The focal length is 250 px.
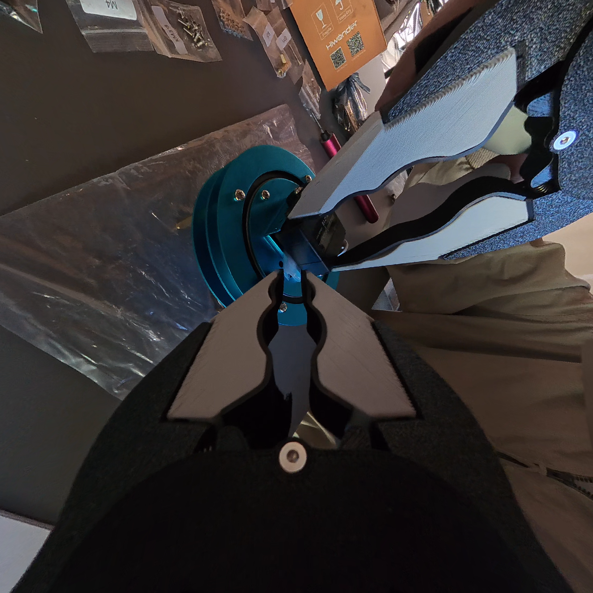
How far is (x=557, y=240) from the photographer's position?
2.691 m

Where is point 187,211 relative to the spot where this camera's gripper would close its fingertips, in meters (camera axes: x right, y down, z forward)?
(-0.084, -0.051, 0.039)

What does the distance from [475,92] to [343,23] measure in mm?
320

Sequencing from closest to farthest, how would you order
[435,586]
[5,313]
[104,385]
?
1. [435,586]
2. [5,313]
3. [104,385]

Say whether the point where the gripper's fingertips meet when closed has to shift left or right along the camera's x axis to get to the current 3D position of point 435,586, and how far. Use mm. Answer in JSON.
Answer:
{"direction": "right", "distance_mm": 21}

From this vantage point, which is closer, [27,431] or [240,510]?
[240,510]

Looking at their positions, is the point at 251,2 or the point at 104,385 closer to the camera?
the point at 104,385

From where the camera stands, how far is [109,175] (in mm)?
156

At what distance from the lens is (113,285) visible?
6.07 inches

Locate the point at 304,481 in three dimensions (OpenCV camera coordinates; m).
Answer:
(0.002, 0.036, 0.049)

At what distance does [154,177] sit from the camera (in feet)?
0.576

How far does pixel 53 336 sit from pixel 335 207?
16.4 cm

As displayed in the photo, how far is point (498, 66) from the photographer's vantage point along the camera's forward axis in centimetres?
7.9

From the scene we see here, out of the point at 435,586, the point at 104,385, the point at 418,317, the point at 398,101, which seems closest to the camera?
the point at 435,586

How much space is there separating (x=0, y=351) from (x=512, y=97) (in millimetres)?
238

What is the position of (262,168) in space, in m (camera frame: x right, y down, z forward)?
(-0.021, -0.079, 0.153)

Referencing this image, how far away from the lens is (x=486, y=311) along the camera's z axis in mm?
418

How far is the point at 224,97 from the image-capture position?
0.222 metres

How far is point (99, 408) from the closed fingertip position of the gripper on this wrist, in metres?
0.142

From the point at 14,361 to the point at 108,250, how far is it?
0.072m

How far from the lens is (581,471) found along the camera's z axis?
0.266 metres

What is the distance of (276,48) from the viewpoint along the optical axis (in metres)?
0.274

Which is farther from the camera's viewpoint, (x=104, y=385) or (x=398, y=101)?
(x=104, y=385)

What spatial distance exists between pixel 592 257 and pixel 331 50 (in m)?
3.389

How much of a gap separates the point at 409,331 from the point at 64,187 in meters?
0.493

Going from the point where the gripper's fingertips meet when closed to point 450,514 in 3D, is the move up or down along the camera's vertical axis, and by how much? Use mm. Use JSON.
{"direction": "down", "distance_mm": 53}

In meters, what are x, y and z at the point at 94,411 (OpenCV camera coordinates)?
(-0.118, 0.067, 0.145)
